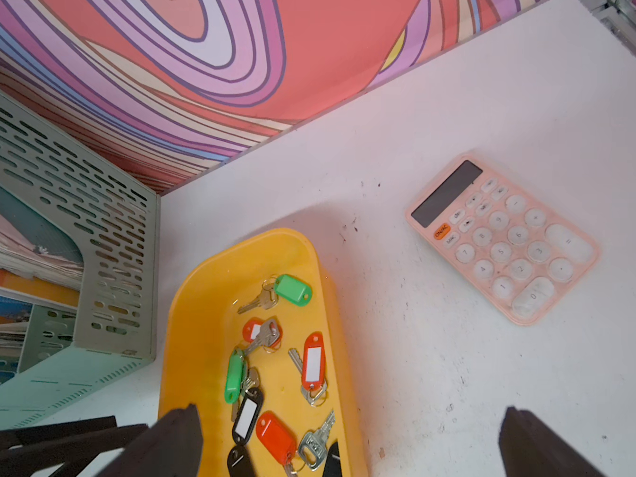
1. After a horizontal mirror of the image, is the red-tagged key @ x=277, y=438 found to the left or right of the pink calculator?
right
2. Counting everything to the gripper's left as seen by the camera, is the pink calculator one of the things counted?
no
